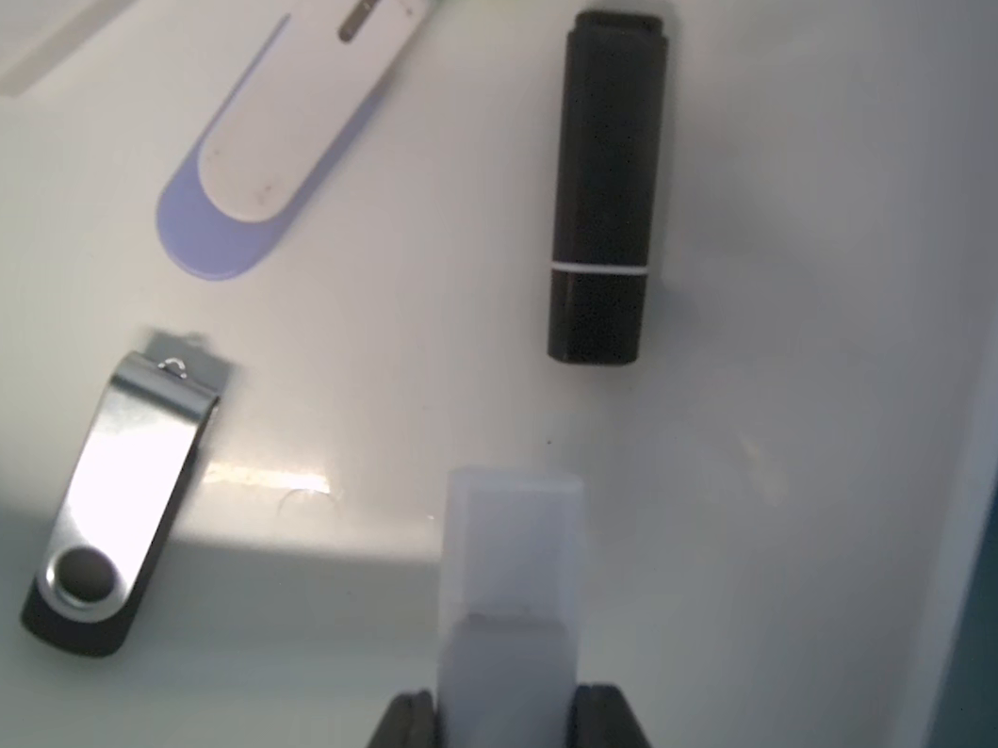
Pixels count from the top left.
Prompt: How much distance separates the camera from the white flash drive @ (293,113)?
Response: 11.3 cm

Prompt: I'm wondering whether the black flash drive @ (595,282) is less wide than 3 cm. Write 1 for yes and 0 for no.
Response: 1

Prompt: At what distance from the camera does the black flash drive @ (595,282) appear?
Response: 12.5 cm

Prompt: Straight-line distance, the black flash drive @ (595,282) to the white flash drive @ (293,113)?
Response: 6.3 cm

